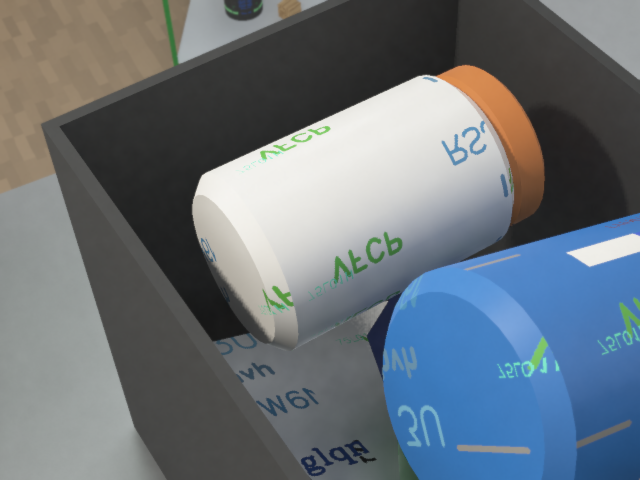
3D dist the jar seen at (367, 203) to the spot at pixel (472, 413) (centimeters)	9.6
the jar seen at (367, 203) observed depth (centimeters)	39.9
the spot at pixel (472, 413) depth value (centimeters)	33.2
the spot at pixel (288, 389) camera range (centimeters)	50.9
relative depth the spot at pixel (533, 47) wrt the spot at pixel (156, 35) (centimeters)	-158.2
